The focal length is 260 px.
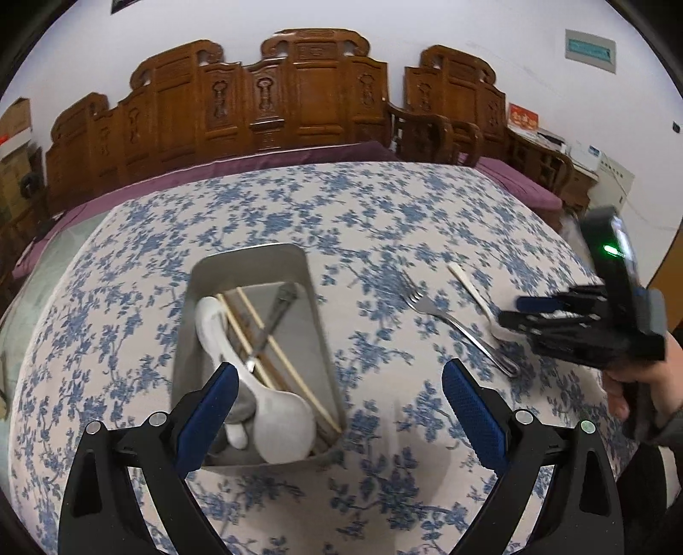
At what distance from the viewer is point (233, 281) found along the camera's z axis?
283mm

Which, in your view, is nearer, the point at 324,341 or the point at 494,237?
the point at 324,341

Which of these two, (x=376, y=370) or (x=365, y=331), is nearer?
(x=376, y=370)

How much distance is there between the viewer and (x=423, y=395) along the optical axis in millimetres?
211

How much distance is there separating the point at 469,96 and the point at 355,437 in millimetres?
1662

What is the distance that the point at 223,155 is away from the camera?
1.027 metres

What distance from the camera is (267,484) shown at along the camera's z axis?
0.154 m

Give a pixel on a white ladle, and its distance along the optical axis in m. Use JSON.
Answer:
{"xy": [273, 410], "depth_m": 0.181}

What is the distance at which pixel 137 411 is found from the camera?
177 mm

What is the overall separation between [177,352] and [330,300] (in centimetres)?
16.7

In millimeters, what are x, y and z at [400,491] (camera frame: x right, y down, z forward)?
(45, 152, 152)

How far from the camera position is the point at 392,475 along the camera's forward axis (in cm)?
16.2

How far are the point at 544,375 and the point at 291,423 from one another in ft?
0.870

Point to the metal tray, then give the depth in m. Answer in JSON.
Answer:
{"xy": [313, 316], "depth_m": 0.267}

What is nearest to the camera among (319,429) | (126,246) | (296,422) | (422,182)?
(296,422)

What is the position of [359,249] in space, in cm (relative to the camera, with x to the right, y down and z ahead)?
(2.5, -5.7, 35.6)

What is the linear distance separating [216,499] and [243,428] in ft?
0.224

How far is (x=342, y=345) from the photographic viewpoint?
0.248 metres

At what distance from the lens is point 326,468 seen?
0.167m
